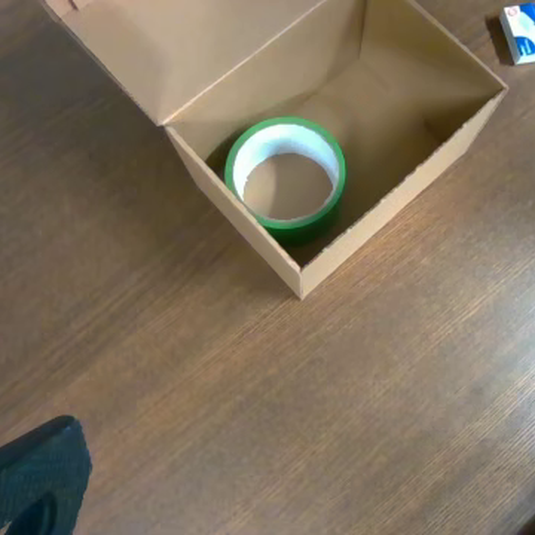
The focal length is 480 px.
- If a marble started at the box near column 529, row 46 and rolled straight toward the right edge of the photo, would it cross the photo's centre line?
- no
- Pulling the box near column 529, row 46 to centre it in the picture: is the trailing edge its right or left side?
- right
